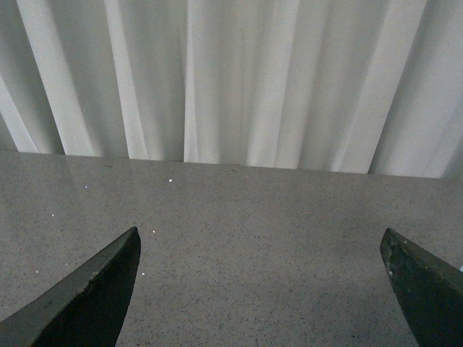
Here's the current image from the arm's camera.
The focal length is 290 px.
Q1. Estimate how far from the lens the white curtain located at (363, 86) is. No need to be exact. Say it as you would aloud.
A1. five hundred sixty millimetres

